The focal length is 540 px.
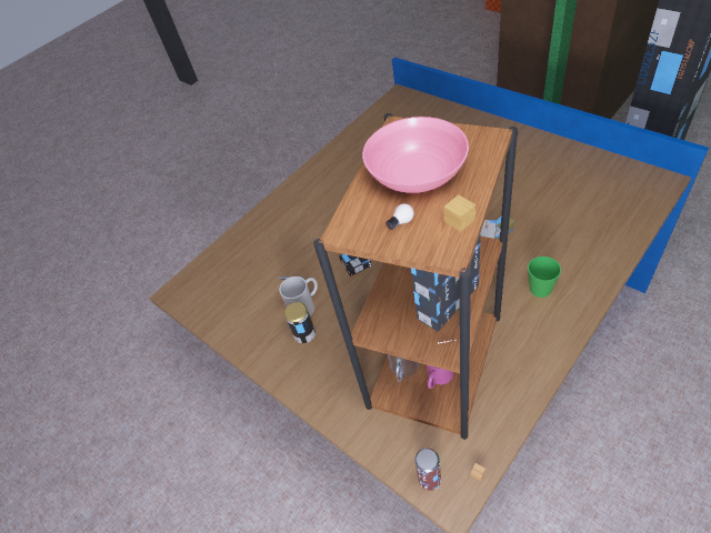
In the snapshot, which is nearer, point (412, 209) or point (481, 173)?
point (412, 209)

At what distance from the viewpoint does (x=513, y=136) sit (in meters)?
1.03

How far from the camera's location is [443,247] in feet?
2.87

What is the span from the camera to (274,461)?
2.02 metres

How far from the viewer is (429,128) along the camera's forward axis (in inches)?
39.69

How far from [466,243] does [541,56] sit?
6.841 feet

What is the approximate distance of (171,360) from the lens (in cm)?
237.4

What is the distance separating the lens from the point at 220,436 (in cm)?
211.2

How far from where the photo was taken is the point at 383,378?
144.7cm

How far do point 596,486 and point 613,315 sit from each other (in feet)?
2.29

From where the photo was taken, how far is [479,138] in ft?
3.38

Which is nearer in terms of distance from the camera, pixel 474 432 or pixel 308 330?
pixel 474 432

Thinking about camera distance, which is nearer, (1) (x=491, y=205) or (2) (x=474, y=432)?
(2) (x=474, y=432)

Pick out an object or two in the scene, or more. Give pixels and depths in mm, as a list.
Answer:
- bowl (416,153): 1021 mm
- cup (542,271): 1558 mm
- block (459,212): 869 mm
- box (354,263): 1702 mm

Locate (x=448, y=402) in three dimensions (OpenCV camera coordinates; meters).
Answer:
(0.235, 0.345, 1.377)

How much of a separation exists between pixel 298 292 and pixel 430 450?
25.86 inches

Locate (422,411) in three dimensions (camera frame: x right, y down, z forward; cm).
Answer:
(17.0, 36.6, 137.3)

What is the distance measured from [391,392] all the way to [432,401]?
109 millimetres
